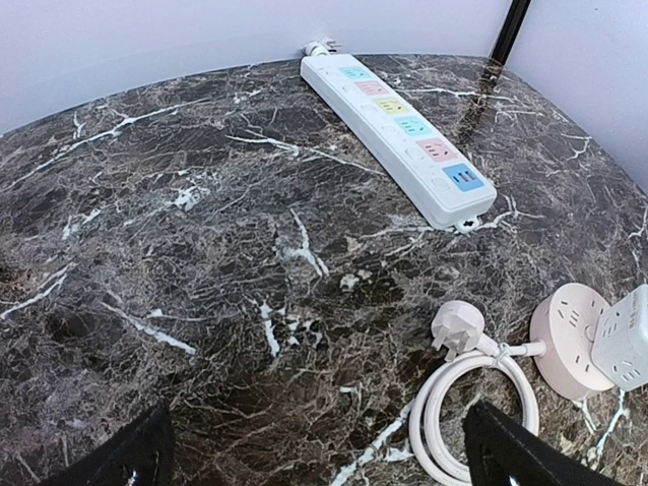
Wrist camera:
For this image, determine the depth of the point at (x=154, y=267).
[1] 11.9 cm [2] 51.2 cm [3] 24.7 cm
[3]
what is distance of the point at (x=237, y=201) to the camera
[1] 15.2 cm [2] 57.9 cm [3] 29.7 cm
[3]
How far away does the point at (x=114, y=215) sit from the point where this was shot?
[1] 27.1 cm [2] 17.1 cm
[1]
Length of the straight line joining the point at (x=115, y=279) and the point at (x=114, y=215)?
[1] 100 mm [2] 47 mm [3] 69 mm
[3]
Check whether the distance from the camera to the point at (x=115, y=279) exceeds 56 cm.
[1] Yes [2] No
[2]
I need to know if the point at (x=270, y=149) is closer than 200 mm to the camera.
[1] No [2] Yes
[1]
